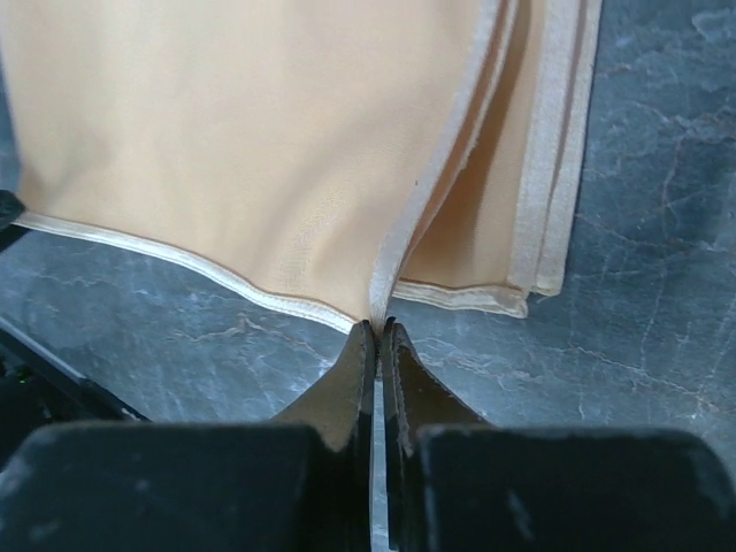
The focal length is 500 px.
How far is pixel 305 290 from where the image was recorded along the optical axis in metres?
0.20

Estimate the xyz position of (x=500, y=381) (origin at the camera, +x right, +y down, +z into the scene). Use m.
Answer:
(0.045, 0.035, 0.165)

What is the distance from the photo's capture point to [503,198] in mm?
144

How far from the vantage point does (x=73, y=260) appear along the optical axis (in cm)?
30.9

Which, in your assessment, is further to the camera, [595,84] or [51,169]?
[51,169]

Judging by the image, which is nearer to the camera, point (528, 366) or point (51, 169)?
point (528, 366)

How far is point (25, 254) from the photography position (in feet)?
1.13

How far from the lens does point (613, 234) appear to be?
13.1 centimetres

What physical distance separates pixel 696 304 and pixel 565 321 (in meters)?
0.03

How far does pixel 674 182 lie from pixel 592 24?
0.142 ft

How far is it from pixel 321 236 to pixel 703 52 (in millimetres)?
125

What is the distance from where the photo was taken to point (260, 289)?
8.49 inches

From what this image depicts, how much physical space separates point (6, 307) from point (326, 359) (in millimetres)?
324

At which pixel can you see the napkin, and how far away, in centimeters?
(247, 138), 19.2 centimeters

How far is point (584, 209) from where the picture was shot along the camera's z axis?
0.13 m

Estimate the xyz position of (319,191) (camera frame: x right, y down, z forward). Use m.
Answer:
(-0.017, -0.030, 0.179)

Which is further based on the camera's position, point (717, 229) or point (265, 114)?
point (265, 114)

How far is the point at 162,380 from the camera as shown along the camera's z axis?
294 mm
